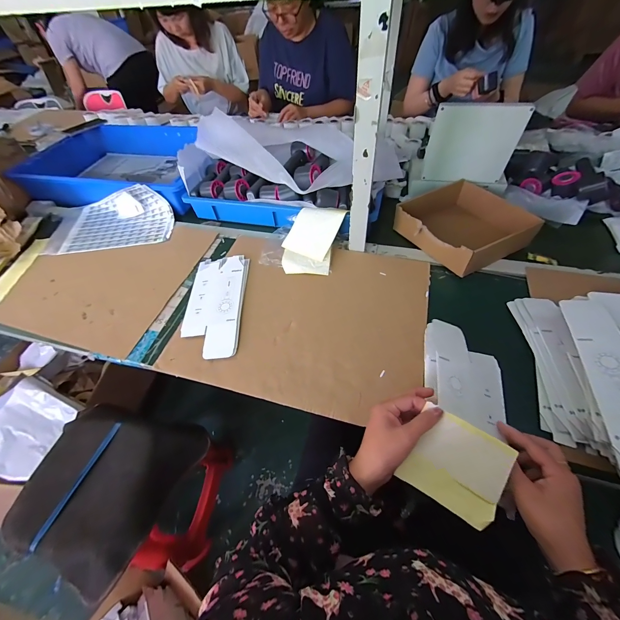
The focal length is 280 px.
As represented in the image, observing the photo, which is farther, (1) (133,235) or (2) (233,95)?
(2) (233,95)

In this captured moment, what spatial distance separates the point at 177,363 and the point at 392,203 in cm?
74.3

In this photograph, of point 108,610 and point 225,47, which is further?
point 225,47

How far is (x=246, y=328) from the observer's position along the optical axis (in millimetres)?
592

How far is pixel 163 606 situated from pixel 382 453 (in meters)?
0.83

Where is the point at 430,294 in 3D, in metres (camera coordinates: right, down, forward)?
(0.264, -0.033, 0.615)

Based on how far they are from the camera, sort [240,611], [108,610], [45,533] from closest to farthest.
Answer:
1. [240,611]
2. [45,533]
3. [108,610]

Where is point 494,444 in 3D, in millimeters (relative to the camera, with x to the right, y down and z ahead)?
(237, 173, 359)

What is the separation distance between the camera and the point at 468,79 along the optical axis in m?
0.98

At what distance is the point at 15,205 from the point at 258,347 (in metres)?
1.03

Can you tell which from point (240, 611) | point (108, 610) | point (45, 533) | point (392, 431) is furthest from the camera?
point (108, 610)

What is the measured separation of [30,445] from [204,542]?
0.65 m

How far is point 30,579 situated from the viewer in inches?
35.22

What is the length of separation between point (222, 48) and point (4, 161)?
1.06 metres

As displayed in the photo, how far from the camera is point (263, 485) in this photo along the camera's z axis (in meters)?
1.06

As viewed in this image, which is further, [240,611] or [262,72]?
[262,72]

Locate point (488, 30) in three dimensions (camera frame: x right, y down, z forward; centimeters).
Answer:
(67.8, -106.3, 106.5)

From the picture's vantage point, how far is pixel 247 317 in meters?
0.61

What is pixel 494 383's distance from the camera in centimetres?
46.8

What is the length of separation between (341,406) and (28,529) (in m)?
0.77

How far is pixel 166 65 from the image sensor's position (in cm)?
143.8

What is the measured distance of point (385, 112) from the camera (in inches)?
32.86

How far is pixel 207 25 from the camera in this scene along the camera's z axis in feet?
4.18
